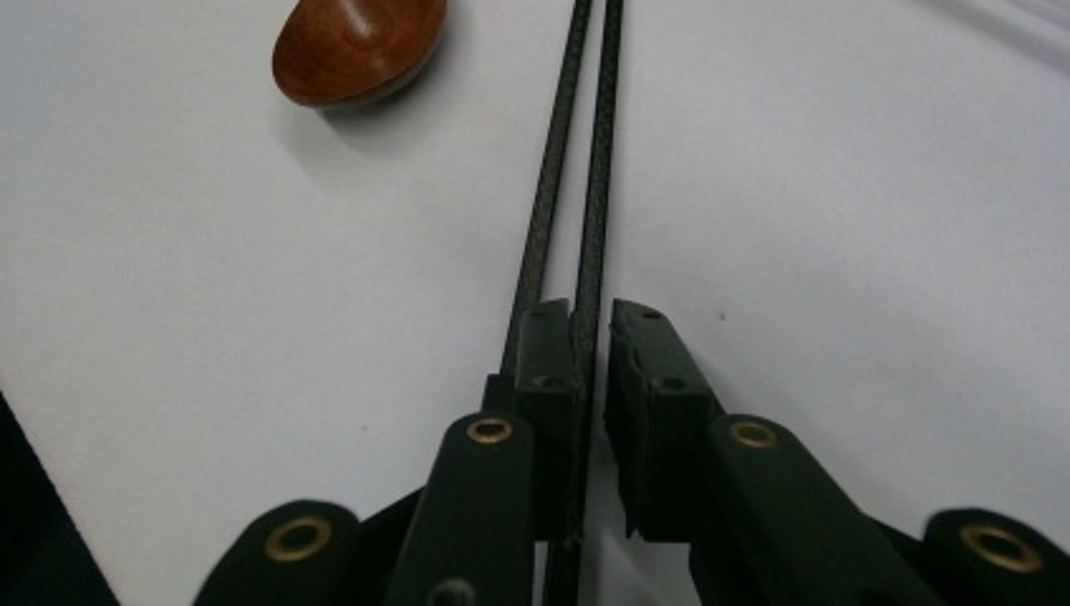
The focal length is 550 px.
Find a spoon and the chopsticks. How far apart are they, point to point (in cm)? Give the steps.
Spoon: pixel (357, 46), depth ~ 14.1 cm
Chopsticks: pixel (556, 152), depth ~ 13.1 cm
Difference in the image plane ~ 5.9 cm
Depth difference = 14.1 - 13.1 = 1.0 cm
Straight-line distance = sqrt(difference in the image plane**2 + depth difference**2) = sqrt(5.9**2 + 1.0**2) = 6.0 cm
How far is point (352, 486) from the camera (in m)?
0.104
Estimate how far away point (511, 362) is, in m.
0.101
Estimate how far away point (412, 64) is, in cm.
13.3
